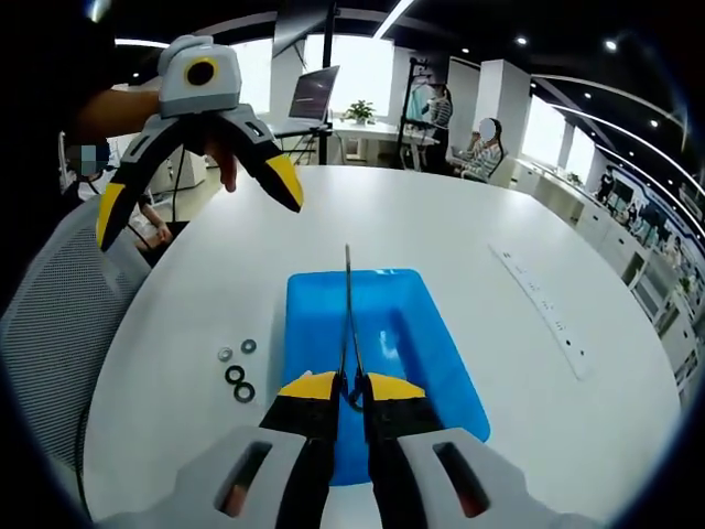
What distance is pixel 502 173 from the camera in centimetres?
307.3

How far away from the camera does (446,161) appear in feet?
6.821

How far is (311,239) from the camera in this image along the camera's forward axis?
346 mm

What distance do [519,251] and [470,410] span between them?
0.385 m

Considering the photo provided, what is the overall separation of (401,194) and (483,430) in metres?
0.513

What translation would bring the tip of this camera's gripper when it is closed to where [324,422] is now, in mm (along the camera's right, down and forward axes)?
(-14, -11, -61)

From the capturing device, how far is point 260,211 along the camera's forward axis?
0.413 metres

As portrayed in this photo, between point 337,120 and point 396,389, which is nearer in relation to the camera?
point 396,389

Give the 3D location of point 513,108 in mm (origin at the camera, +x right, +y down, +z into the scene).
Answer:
(2691, -2710, 2503)

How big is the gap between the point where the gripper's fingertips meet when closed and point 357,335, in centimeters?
9.1

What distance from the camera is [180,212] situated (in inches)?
78.37

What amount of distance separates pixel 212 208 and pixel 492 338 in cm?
54.3

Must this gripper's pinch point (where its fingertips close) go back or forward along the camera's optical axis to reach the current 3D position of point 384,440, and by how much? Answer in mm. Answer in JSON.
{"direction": "back", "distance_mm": 69}

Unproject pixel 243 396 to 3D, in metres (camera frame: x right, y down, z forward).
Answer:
(-0.092, 0.106, 0.158)

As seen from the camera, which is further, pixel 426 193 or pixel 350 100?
pixel 350 100

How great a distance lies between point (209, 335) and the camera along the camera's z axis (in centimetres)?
19.8

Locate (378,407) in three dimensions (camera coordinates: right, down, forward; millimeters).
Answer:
(9, 51, 75)

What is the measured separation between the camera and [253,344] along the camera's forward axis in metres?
0.199

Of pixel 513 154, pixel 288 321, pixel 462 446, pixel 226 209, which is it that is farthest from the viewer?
pixel 513 154

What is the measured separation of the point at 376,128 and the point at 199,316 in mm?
2615

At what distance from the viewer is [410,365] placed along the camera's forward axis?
193mm

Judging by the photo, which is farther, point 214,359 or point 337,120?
point 337,120

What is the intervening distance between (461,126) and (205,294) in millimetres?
4426

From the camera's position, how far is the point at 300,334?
0.203m

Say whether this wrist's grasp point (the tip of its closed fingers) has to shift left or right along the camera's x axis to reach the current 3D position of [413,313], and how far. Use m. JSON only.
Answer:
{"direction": "right", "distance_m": 0.053}

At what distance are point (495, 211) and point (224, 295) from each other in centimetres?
64.1

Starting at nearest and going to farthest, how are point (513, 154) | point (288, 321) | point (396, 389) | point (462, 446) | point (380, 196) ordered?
point (462, 446) < point (396, 389) < point (288, 321) < point (380, 196) < point (513, 154)
